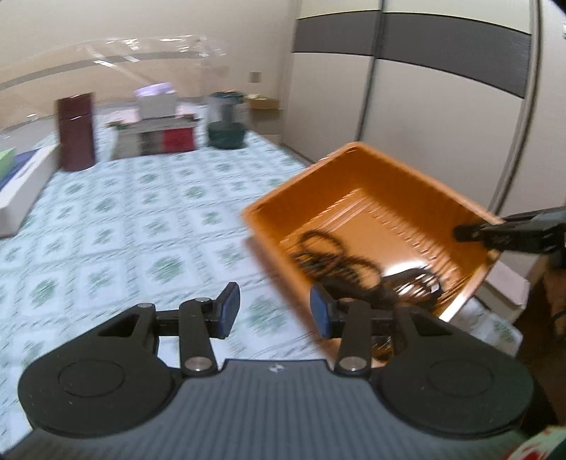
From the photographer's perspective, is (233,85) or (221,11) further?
(233,85)

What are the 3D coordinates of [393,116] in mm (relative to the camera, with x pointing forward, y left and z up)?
(1192, -606, 556)

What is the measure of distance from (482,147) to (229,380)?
47.11 inches

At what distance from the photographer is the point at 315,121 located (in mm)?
1732

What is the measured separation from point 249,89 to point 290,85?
1.069 ft

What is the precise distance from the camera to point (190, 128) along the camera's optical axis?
0.63 meters

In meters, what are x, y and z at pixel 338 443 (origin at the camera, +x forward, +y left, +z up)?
(0.035, -0.011, -0.041)

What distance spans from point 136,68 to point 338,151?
1.64m

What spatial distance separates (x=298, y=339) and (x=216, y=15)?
79.17 inches

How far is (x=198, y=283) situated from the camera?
0.28 m

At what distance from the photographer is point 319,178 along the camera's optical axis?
36.4 centimetres

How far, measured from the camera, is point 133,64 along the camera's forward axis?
129.4cm

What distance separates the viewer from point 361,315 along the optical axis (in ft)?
0.28

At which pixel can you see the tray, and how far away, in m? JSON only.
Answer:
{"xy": [357, 177], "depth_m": 0.379}

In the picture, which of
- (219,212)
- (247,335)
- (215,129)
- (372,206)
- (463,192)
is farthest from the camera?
(463,192)

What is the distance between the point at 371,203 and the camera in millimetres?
359

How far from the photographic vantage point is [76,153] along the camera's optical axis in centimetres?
48.4

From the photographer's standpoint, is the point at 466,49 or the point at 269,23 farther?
the point at 269,23
